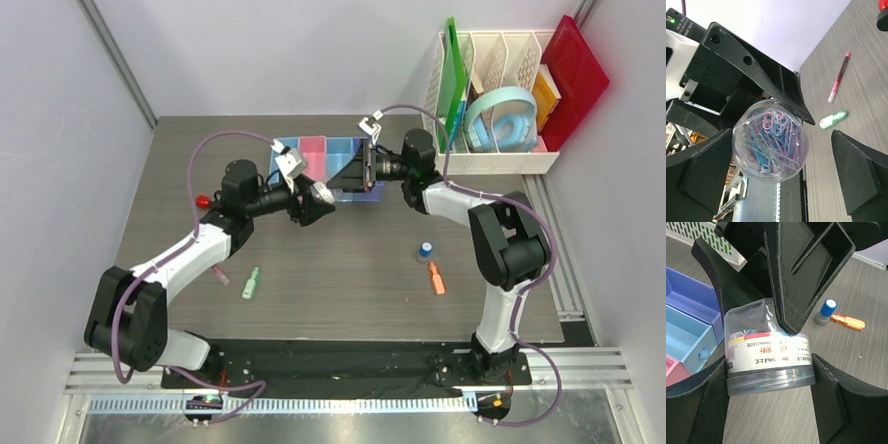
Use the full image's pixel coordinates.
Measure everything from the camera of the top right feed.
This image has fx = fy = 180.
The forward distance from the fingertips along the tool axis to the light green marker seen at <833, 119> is 179 mm.
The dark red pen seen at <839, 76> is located 372 mm from the end effector's fingertips.
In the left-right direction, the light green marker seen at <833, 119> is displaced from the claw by 115 mm to the right.
